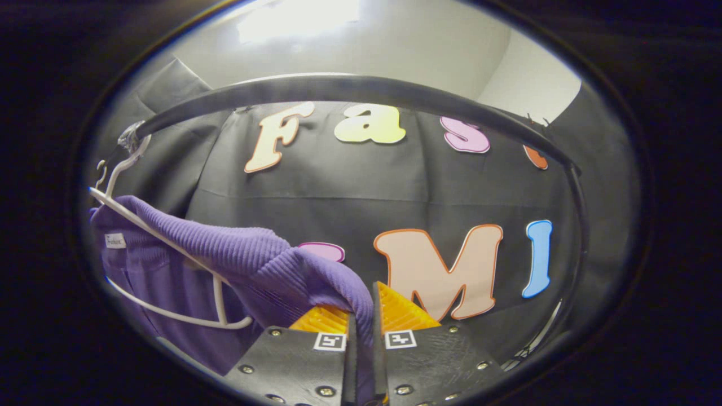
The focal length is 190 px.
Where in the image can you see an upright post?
(581, 225)

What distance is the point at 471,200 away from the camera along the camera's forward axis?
443mm

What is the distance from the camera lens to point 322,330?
0.251 ft

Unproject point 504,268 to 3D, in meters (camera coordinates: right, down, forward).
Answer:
(0.406, 0.196, 0.368)

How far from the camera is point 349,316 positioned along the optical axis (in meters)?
0.092

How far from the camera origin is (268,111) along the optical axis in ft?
2.213

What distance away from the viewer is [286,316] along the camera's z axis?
0.118 m

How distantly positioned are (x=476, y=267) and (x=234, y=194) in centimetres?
77.1

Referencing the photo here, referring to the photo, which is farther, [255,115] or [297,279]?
[255,115]

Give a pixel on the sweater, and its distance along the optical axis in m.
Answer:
(242,259), 0.098 m

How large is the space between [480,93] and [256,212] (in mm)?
2435

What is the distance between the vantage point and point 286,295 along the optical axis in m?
0.111

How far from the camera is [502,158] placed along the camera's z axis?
0.503 m

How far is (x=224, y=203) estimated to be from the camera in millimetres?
490

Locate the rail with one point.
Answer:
(350, 89)

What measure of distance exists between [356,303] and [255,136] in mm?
795

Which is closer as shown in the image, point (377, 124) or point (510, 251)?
point (510, 251)

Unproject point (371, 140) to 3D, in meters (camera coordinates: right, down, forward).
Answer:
(0.030, -0.245, 0.537)

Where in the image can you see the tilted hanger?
(122,164)

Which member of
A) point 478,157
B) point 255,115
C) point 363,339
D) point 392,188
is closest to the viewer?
point 363,339

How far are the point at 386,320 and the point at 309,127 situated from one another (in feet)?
2.235
